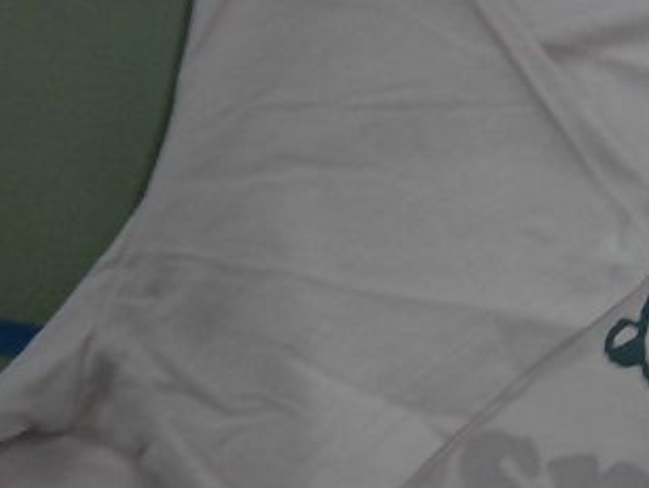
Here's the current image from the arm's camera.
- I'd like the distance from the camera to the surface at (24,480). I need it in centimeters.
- About 26.6cm from the camera.
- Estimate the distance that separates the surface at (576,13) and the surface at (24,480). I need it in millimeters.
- 226mm
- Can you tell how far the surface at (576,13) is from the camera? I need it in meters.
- Looks like 0.331m.
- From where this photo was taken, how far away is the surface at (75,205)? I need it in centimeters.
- Maybe 29.0cm.
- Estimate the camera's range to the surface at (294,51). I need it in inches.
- The depth is 12.3in.
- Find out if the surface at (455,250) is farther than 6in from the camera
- yep
